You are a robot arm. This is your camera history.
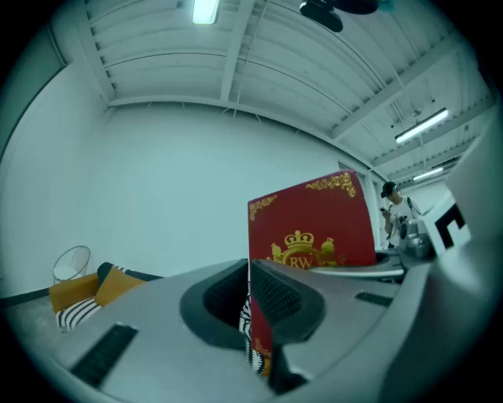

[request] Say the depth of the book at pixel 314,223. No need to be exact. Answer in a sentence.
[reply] Relative to the camera, the book at pixel 314,223 sits at a depth of 12 centimeters.
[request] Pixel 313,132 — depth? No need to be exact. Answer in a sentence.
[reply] Pixel 313,132 appears at a camera distance of 162 centimeters.
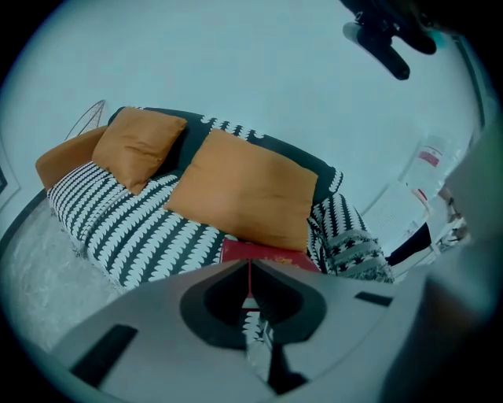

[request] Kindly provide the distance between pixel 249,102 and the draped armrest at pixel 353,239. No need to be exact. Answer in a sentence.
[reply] A straight line from pixel 249,102 to the draped armrest at pixel 353,239 would be 69 centimeters long.
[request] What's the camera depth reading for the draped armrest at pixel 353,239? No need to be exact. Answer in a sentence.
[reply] In this image, the depth of the draped armrest at pixel 353,239 is roughly 34 centimeters.
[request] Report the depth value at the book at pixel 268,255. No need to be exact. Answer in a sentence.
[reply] The distance from the camera to the book at pixel 268,255 is 32 centimeters.
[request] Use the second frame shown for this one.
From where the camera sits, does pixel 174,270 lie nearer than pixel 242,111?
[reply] yes
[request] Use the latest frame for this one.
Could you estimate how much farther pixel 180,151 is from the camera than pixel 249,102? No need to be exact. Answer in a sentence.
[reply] Compared with pixel 249,102, pixel 180,151 is farther from the lens by 7 centimeters.
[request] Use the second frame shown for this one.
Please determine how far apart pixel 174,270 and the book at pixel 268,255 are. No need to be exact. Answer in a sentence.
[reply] The real-world distance between pixel 174,270 and the book at pixel 268,255 is approximately 25 centimeters.
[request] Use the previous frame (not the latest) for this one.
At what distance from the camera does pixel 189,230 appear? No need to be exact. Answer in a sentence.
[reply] From the lens, pixel 189,230 is about 96 centimeters away.
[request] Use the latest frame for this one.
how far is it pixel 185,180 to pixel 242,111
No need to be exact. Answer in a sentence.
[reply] Pixel 185,180 and pixel 242,111 are 40 centimeters apart.
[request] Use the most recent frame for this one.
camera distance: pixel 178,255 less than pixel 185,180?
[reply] yes
